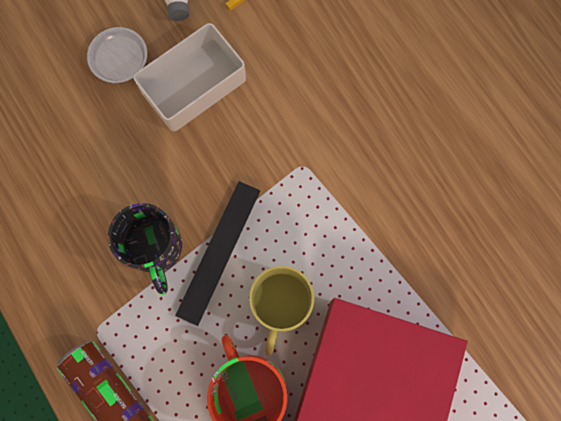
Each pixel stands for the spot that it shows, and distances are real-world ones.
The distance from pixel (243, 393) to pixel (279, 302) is 4.9 inches.
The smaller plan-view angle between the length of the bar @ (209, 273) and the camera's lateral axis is 66°.
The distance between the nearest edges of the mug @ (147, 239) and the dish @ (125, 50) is 7.8 inches.
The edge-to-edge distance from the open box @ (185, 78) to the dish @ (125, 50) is 0.5 inches.
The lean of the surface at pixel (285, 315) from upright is 90°.
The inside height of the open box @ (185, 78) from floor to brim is 1.7 inches.
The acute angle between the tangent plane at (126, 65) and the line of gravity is 90°.
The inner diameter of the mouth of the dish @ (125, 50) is 3.1 inches.
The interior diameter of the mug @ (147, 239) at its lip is 2.8 inches.
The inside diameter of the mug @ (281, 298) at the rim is 2.9 inches.
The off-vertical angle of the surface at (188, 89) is 90°.
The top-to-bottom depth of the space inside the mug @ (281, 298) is 2.5 inches.
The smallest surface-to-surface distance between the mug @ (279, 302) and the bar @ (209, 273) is 1.9 inches.
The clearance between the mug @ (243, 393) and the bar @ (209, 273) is 1.8 inches.
